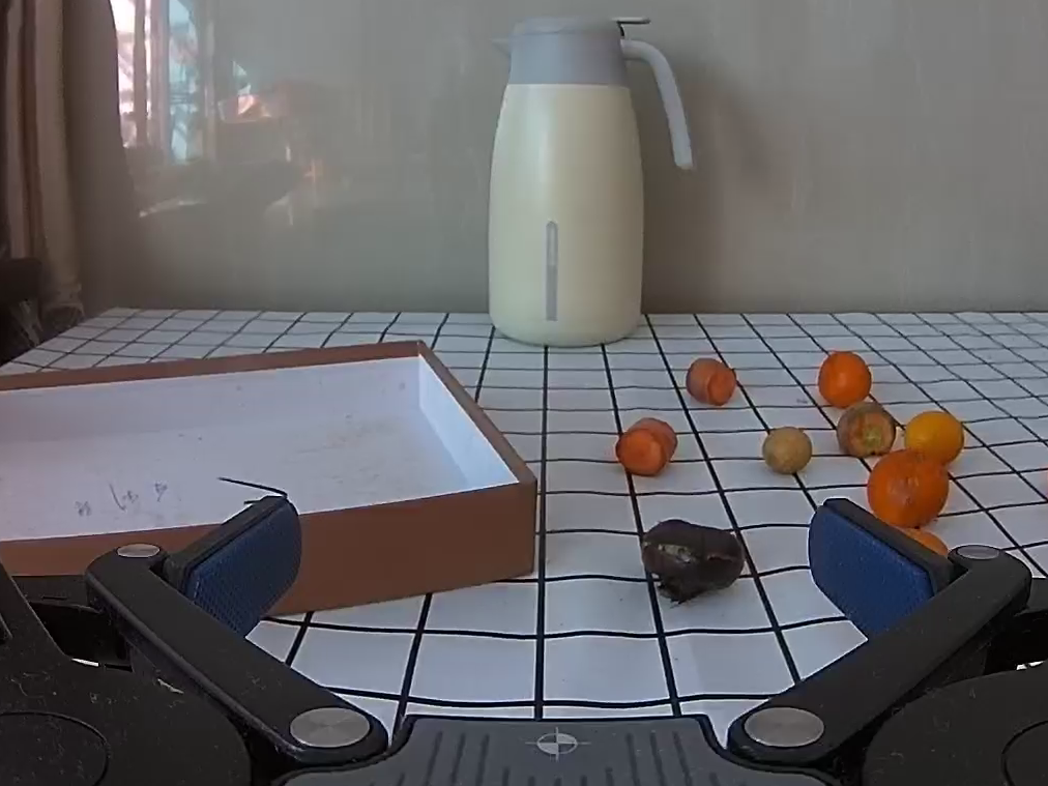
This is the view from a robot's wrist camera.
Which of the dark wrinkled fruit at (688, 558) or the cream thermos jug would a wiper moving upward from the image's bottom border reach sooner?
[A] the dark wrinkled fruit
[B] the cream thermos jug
A
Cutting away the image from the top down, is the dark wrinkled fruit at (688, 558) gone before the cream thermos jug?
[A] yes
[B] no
B
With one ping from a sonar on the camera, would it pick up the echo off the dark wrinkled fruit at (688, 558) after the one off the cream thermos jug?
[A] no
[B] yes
A
